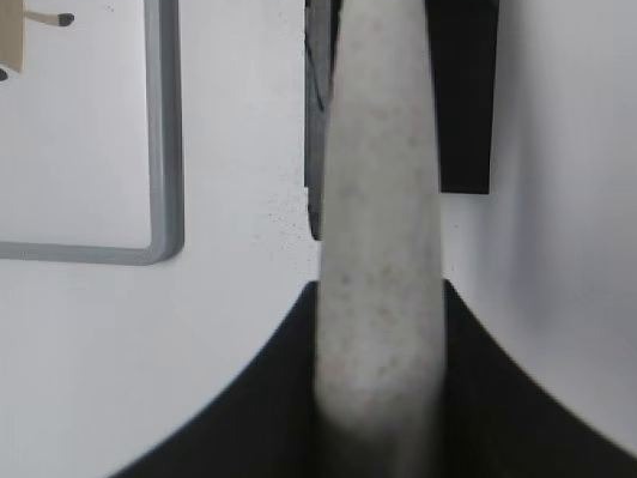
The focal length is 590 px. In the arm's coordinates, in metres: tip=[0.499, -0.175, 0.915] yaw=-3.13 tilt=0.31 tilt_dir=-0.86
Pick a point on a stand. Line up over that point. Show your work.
Stand: at (467, 78)
Going straight down, the gripper lands at: (379, 333)
Error right in the image ≈ 0.013 m
Error up in the image ≈ 0.054 m
Image right, in the arm's axes = (cos(yaw), sin(yaw)) = (cos(-3.13), sin(-3.13)) = (-1.000, -0.012)
Image up, in the arm's axes = (-sin(yaw), cos(yaw)) = (0.012, -1.000)
Move = error right · image right + error up · image up = 0.013 · (-1.000, -0.012) + 0.054 · (0.012, -1.000) = (-0.012, -0.054) m
Target = tip + move = (0.499, -0.175) + (-0.012, -0.054) = (0.487, -0.229) m
Distance to move = √((-0.012)² + (-0.054)²) = 0.055 m
Lined up already (within 0.02 m)? 0.055 ≥ 0.02, so no
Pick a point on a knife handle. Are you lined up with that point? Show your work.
Knife handle: at (377, 246)
Going straight down, the gripper lands at: (379, 333)
Error right in the image ≈ 0.006 m
Error up in the image ≈ 0.027 m
Image right, in the arm's axes = (cos(yaw), sin(yaw)) = (cos(-3.13), sin(-3.13)) = (-1.000, -0.012)
Image up, in the arm's axes = (-sin(yaw), cos(yaw)) = (0.012, -1.000)
Move = error right · image right + error up · image up = 0.006 · (-1.000, -0.012) + 0.027 · (0.012, -1.000) = (-0.006, -0.027) m
Target = tip + move = (0.499, -0.175) + (-0.006, -0.027) = (0.493, -0.202) m
Distance to move = √((-0.006)² + (-0.027)²) = 0.028 m
Lined up (within 0.02 m)? 0.028 ≥ 0.02, so no
